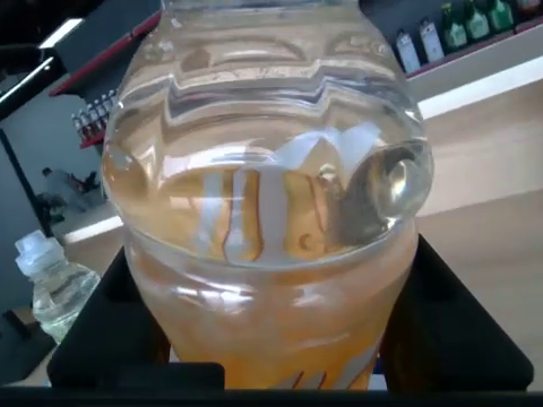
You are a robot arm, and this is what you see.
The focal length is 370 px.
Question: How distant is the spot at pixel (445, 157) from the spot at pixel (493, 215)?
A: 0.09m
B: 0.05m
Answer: A

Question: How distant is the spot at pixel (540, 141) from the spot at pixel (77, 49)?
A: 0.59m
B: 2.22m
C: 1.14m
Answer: B

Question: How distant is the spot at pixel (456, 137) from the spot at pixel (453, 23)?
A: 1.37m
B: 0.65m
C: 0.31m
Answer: A

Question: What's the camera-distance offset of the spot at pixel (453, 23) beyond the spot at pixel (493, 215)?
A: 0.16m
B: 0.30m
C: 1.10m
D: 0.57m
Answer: C

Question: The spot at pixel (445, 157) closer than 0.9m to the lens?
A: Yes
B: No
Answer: A

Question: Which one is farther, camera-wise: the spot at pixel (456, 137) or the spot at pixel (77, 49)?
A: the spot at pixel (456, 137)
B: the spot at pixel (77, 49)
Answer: B

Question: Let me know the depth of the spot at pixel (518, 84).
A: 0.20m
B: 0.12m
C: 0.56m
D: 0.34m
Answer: D

